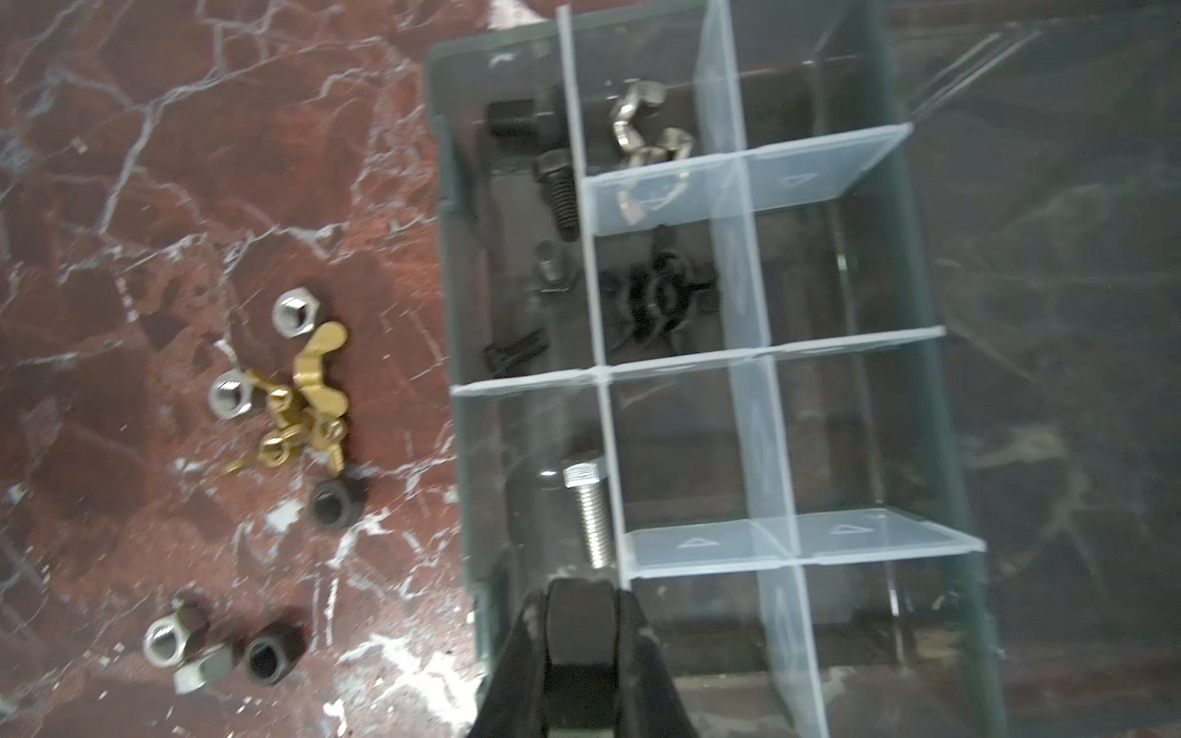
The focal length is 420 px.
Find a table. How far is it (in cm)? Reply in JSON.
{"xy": [192, 192], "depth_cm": 25.2}
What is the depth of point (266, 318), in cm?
24.2
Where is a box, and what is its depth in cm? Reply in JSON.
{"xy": [456, 269], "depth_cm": 18.9}
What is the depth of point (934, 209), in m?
0.210
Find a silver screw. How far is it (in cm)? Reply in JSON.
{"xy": [592, 511], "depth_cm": 19.8}
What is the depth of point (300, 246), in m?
0.243
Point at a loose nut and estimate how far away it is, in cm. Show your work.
Location: (333, 502)
Edges: (315, 488), (351, 524)
Span in the image = √((351 − 315)² + (524 − 488)²) = 51 px
True span ≈ 2.6 cm
Depth = focal length × true span ÷ span in the image = 420 × 2.6 ÷ 51 = 21.4 cm
